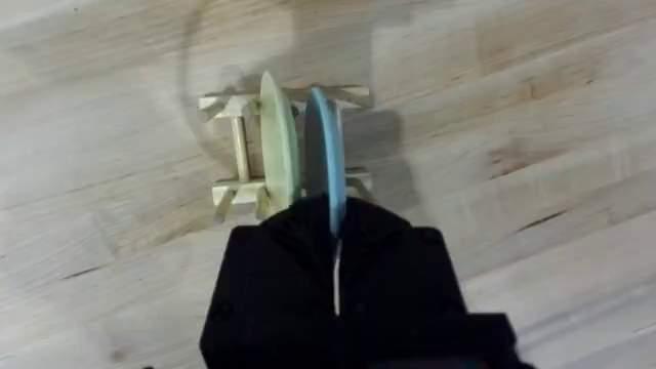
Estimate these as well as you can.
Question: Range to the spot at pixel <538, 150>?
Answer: 33.6 cm

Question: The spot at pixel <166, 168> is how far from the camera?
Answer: 29.5 cm

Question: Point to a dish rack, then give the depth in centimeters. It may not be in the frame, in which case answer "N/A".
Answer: <242, 146>, 29.1 cm

